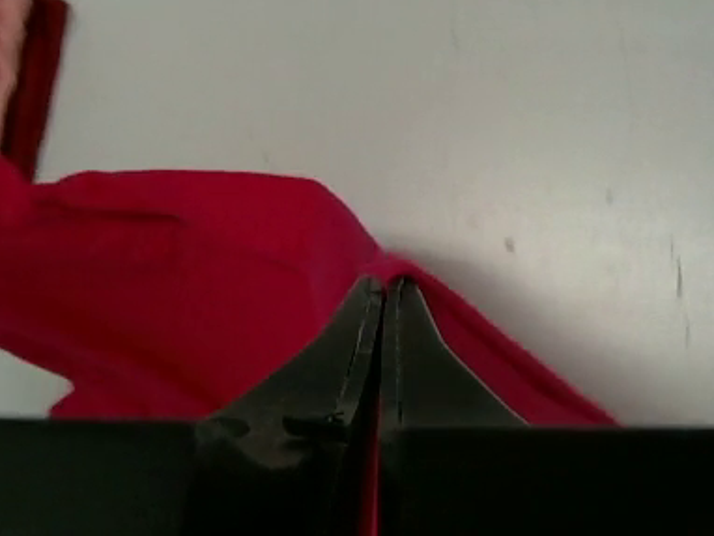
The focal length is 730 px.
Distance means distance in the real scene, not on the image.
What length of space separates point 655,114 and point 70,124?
499 mm

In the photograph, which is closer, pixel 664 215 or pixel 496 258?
pixel 664 215

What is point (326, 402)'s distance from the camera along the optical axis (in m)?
0.084

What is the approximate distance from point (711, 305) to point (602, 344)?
0.072m

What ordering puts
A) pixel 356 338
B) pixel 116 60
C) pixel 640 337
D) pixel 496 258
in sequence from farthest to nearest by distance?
1. pixel 116 60
2. pixel 496 258
3. pixel 640 337
4. pixel 356 338

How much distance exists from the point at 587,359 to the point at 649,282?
0.208ft

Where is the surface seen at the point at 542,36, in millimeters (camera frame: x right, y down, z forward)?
(133, -165, 502)

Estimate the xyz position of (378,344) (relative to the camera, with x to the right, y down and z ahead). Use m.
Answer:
(0.003, 0.011, 0.107)

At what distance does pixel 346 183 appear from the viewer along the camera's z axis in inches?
21.73

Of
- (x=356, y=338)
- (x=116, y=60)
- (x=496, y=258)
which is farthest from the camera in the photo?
(x=116, y=60)

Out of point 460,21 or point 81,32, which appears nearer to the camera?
point 460,21

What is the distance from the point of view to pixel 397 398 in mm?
86

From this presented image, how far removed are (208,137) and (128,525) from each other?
0.597m

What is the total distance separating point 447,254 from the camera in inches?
20.23

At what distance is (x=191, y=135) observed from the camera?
2.015 ft

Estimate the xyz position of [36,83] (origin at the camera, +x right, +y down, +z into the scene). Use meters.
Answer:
(-0.287, -0.167, 0.670)

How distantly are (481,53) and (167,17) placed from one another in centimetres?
29.0

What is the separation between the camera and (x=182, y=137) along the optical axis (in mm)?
618

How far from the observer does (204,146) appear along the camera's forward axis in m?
0.607

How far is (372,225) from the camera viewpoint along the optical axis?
0.540 m

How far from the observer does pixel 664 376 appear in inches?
17.69

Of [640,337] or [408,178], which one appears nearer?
[640,337]

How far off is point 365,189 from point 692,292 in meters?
0.239
